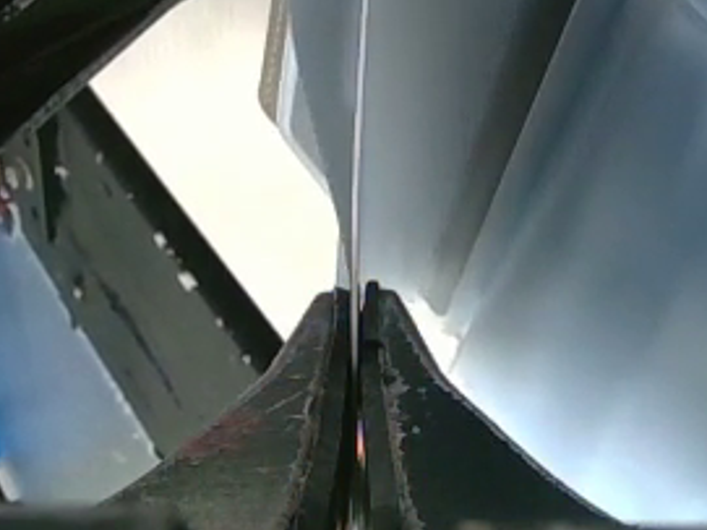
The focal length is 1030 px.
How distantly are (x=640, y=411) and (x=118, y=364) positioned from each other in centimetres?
29.9

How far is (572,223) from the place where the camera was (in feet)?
0.48

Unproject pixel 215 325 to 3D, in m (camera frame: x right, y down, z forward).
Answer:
(-0.043, 0.018, 0.323)

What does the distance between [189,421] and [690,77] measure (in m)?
0.28

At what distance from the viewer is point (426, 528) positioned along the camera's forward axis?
7.1cm

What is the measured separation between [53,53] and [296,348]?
0.11 meters

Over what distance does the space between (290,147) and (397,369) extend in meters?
0.13

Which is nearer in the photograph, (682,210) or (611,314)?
(682,210)

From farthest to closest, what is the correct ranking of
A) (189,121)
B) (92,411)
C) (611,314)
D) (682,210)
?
(92,411)
(189,121)
(611,314)
(682,210)

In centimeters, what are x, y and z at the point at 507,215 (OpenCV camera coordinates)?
(2.4, -0.8, 15.6)

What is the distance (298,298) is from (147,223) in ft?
0.30

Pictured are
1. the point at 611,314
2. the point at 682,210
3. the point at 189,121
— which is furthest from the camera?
the point at 189,121

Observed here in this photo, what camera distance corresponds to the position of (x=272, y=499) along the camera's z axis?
7.9 cm

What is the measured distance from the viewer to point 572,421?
16.7 cm

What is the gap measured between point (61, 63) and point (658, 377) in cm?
12.8

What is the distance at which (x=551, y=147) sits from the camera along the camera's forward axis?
14.2cm

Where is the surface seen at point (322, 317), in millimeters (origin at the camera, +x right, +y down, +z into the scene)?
(-4, 6, 131)

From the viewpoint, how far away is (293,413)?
99 mm

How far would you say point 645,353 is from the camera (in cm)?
14.5

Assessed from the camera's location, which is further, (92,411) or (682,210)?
(92,411)

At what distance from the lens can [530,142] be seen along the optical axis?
0.14 meters

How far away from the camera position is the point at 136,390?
41.0 centimetres
